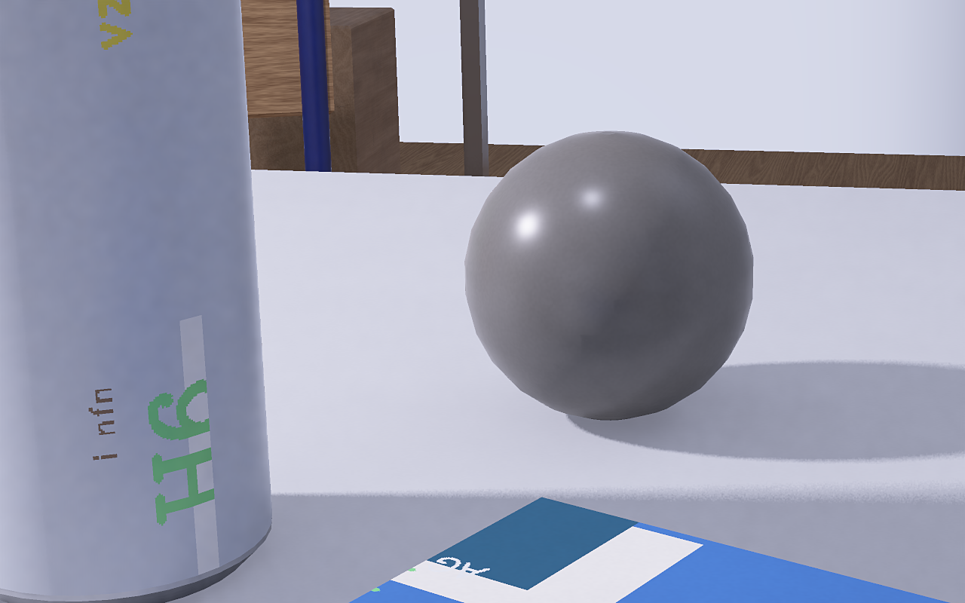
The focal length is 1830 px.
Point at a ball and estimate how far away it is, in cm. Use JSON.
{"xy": [609, 275], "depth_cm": 33.3}
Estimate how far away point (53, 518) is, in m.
0.277
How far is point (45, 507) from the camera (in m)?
0.277
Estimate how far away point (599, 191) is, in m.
0.337
